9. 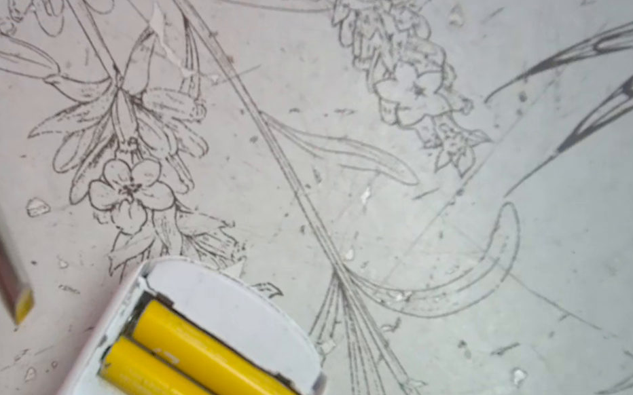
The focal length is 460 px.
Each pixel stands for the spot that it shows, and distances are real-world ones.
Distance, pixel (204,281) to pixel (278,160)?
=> about 4.2 centimetres
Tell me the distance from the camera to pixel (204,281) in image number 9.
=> about 10.6 centimetres
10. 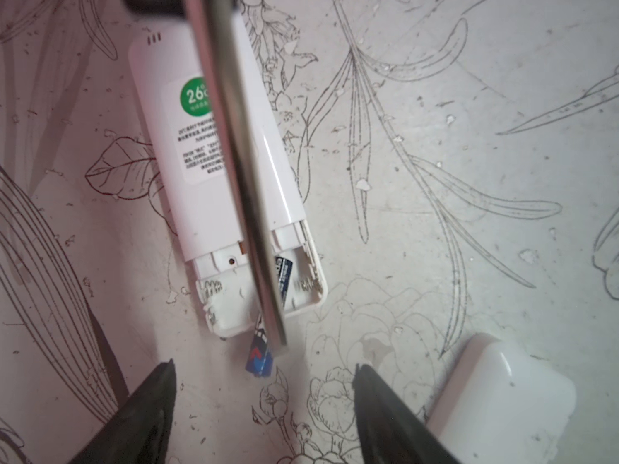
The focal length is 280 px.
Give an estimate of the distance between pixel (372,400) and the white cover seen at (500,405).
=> about 7.2 centimetres
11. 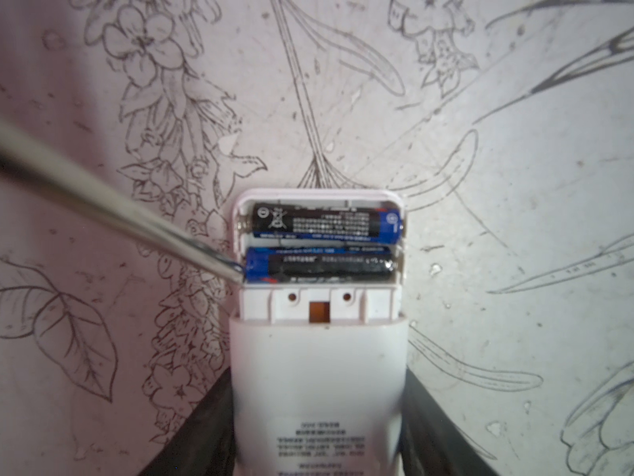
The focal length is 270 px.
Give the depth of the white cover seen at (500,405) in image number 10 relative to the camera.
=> about 12.7 centimetres
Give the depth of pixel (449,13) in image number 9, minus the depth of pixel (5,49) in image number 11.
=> 7.5 centimetres
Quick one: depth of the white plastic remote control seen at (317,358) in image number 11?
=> about 7.6 centimetres
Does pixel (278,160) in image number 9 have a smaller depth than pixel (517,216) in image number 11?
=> no
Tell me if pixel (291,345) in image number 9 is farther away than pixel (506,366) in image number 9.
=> no
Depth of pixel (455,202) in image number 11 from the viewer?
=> about 8.8 centimetres
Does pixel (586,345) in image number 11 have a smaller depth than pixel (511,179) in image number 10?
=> yes
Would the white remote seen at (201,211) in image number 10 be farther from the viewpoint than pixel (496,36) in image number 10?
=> no
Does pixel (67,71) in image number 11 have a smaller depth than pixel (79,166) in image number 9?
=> yes
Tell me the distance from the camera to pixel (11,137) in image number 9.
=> about 11.7 centimetres
